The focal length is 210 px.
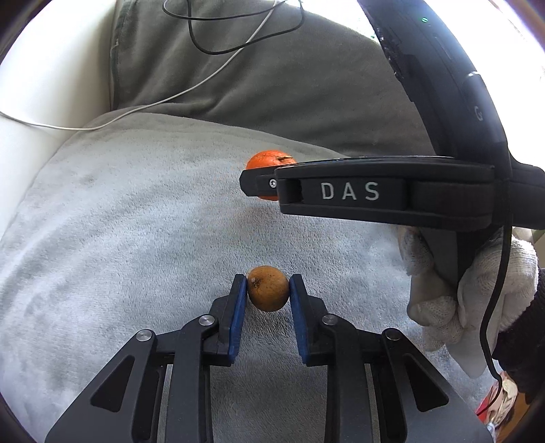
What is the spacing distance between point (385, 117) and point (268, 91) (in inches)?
7.64

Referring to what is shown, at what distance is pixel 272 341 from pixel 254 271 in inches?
1.78

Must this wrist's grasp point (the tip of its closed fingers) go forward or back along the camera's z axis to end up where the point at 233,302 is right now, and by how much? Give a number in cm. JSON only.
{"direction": "back", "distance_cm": 3.9}

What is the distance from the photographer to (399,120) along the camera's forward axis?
27.2 centimetres

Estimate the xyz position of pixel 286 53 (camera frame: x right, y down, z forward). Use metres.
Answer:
(0.024, -0.228, 0.205)

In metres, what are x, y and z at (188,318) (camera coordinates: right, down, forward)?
(-0.047, 0.054, 0.108)

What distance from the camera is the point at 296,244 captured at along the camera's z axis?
0.17m

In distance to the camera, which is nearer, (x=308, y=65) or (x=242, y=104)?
(x=308, y=65)

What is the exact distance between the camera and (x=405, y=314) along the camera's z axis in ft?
0.48

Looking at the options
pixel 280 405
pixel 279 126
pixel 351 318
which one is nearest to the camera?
pixel 280 405

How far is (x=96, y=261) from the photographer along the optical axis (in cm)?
10.6

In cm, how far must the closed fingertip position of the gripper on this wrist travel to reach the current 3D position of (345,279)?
6.8

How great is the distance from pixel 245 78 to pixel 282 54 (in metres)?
0.06

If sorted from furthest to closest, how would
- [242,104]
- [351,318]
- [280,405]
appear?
[242,104]
[351,318]
[280,405]

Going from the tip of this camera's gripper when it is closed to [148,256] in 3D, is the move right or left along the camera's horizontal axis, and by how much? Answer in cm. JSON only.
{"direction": "left", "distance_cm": 8.0}

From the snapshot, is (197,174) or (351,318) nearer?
(351,318)

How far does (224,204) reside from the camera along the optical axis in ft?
0.56

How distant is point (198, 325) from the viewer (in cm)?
7.4

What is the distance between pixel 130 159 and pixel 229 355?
19.8 cm

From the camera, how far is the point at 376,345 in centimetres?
6.4

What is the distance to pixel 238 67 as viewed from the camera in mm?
222

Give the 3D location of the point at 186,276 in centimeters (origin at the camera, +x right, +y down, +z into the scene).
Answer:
(-5.2, 3.2, 12.4)

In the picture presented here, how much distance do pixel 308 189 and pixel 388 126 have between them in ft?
1.06

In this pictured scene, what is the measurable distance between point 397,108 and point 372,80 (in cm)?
6.7

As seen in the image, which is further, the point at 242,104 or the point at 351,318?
the point at 242,104

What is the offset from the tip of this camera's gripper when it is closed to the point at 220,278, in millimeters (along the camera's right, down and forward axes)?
(-31, -1, 0)

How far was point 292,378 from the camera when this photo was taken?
9.9 centimetres
